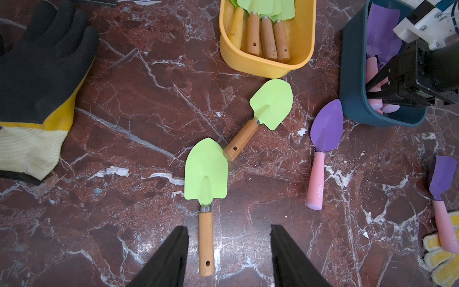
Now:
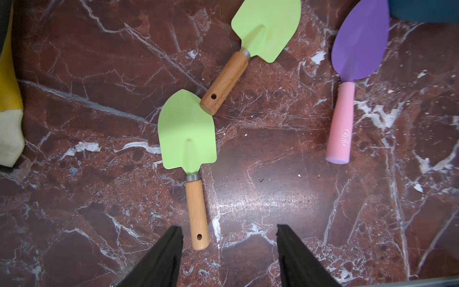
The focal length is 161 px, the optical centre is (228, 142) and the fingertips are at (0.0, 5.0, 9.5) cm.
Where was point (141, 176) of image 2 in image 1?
[160, 203]
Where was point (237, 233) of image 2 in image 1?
[234, 264]
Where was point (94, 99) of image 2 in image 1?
[135, 133]
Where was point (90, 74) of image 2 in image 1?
[137, 113]
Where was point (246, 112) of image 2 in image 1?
[251, 161]
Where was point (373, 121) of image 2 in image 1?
[336, 181]
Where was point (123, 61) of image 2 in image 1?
[166, 109]
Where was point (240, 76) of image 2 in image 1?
[252, 136]
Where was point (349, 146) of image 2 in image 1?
[322, 197]
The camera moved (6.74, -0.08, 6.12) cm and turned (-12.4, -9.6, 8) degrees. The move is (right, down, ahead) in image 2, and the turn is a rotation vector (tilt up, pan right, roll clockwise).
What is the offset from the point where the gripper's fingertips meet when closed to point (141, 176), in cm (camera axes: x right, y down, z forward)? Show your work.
Same point in image 1: (160, 203)
Lens distortion: small
Corrected for the turn = (160, 203) rotated by (12.4, 9.6, -8) degrees = (199, 170)
Disparity in x = 199 - 141 = 58 px
Pixels from centre = 199 - 228 = -29 px
Depth = (focal length × move right - pixels from centre × move ahead) / disparity = (161 × 6.74 - (-29) × 6.12) / 58 = (1085.14 - (-177.48)) / 58 = 1262.62 / 58 = 21.8 cm
Right of the camera ≈ -11.7 cm
Down from the camera ≈ 4.3 cm
From the fingertips = (right, down, depth) - fingertips = (-11.7, 4.3, 21.8) - (0.0, 5.0, 9.5) = (-11.7, -0.7, 12.3) cm
If I closed now, would that point be between the fingertips? no
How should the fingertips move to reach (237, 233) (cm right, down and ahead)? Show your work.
Same point in image 1: (234, 264)
Lens distortion: small
Corrected for the turn = (234, 264) rotated by (12.4, 9.6, -8) degrees = (272, 215)
Disparity in x = 272 - 237 = 35 px
Pixels from centre = 272 - 228 = 44 px
Depth = (focal length × move right - pixels from centre × move ahead) / disparity = (161 × 6.74 - 44 × 6.12) / 35 = (1085.14 - 269.28) / 35 = 815.86 / 35 = 23.3 cm
Right of the camera ≈ 1.4 cm
Down from the camera ≈ 12.2 cm
From the fingertips = (right, down, depth) - fingertips = (1.4, 12.2, 23.3) - (0.0, 5.0, 9.5) = (1.4, 7.2, 13.8) cm
If I closed now, would that point be between the fingertips? no
